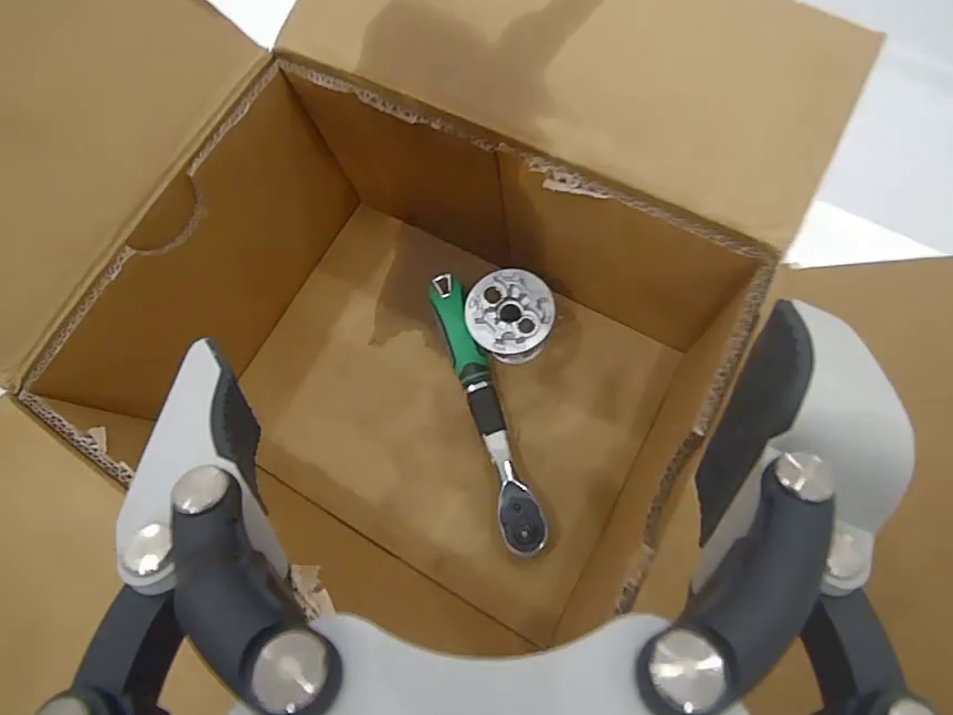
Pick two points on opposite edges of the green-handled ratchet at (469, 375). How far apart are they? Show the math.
Physical size ≈ 19.6 cm
Edge pixels: (434, 277), (534, 555)
Size in pixels = √((534 − 434)² + (555 − 277)²) = 295 px
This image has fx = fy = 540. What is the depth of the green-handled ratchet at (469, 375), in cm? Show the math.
Distance = focal length × physical size ÷ size in pixels = 540 × 19.6 ÷ 295 = 35.9 cm
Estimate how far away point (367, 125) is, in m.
0.33
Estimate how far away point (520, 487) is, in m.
0.34
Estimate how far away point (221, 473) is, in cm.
8.1
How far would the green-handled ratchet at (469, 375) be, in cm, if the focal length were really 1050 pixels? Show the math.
Distance = focal length × physical size ÷ size in pixels = 1050 × 19.6 ÷ 295 = 69.8 cm
